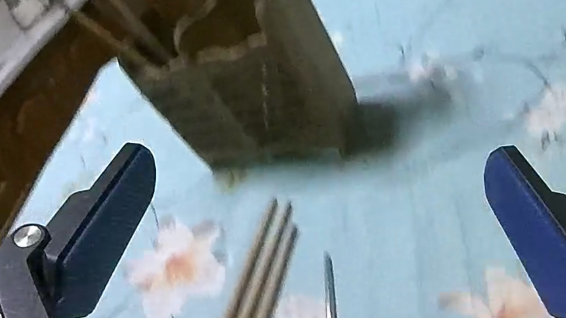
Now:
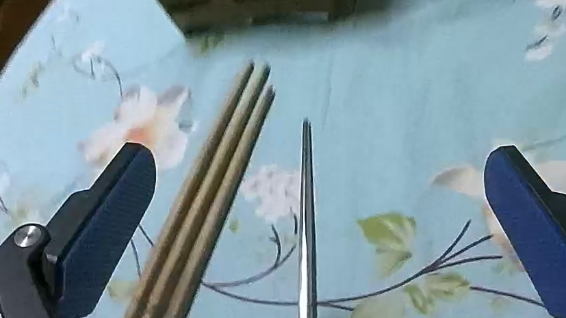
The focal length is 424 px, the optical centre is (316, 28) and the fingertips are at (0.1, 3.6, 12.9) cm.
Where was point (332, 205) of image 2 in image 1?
out of view
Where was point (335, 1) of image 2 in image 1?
[346, 136]
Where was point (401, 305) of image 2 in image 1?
out of view
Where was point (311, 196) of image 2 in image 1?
out of view
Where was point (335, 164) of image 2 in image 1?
[353, 292]
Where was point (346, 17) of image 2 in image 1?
[357, 153]
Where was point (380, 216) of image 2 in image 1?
out of view
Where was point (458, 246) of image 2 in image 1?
out of view
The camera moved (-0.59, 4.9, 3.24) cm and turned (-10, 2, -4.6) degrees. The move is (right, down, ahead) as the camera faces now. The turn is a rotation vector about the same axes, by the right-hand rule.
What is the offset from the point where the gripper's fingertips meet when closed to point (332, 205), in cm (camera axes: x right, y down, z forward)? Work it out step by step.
Same point in image 1: out of view, so can't triangulate
Estimated depth ≈ 18.7 cm
Right of the camera ≈ 0.7 cm
Down from the camera ≈ 8.3 cm
Offset = (right, down, depth) − fingertips = (0.7, 8.3, 18.7) − (0.1, 3.6, 12.9) = (0.6, 4.7, 5.8) cm
Between the fingers? no
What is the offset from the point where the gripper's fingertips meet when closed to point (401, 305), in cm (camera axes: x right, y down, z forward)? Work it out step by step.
Same point in image 1: out of view, so can't triangulate
Estimated depth ≈ 13.9 cm
Right of the camera ≈ 3.4 cm
Down from the camera ≈ 11.0 cm
Offset = (right, down, depth) − fingertips = (3.4, 11.0, 13.9) − (0.1, 3.6, 12.9) = (3.3, 7.4, 1.0) cm
Between the fingers? no
